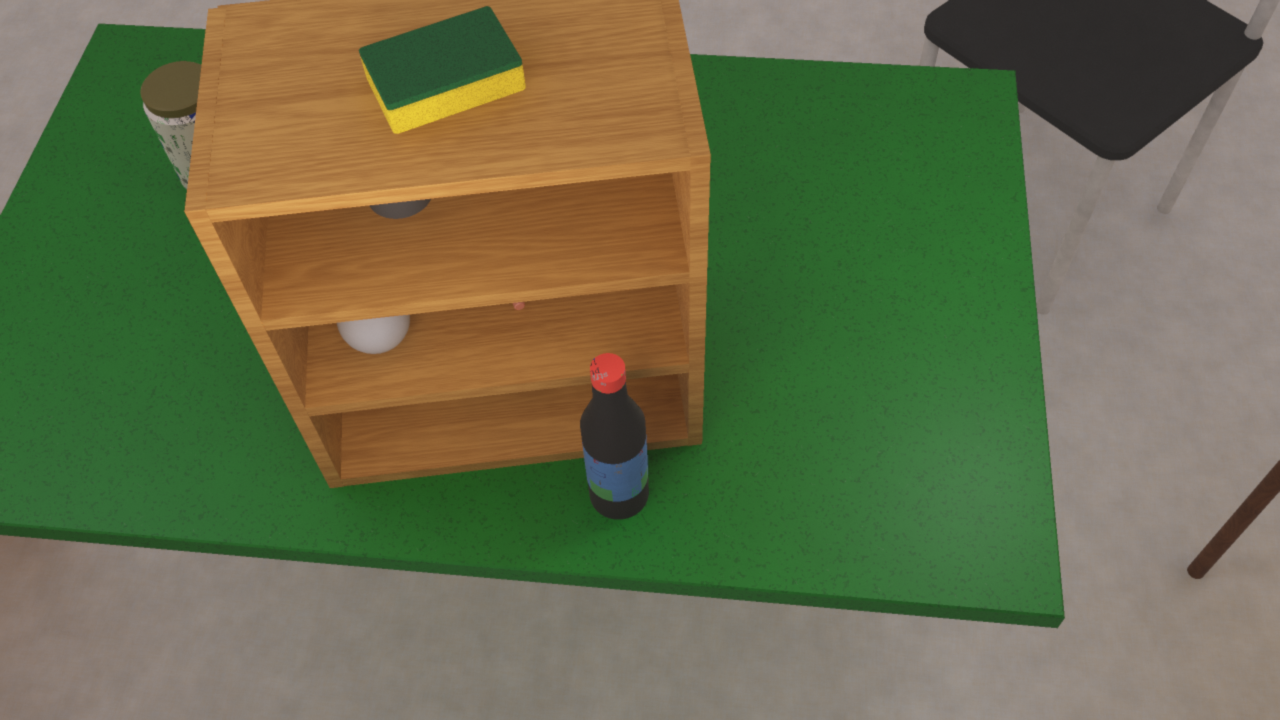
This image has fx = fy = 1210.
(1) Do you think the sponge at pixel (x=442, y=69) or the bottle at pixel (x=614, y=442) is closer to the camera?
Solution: The sponge
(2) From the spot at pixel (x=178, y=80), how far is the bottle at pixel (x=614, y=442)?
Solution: 68.6 cm
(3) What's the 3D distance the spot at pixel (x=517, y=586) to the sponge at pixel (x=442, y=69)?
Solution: 130.3 cm
